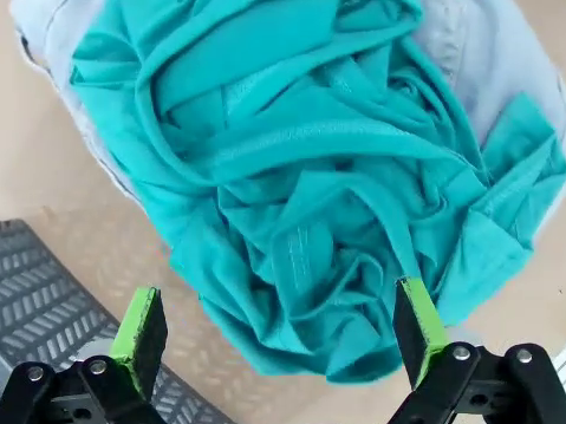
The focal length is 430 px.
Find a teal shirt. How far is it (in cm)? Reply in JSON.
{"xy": [294, 137], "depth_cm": 15.6}
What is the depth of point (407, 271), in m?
0.17
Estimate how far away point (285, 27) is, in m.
0.16
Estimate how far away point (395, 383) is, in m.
0.29
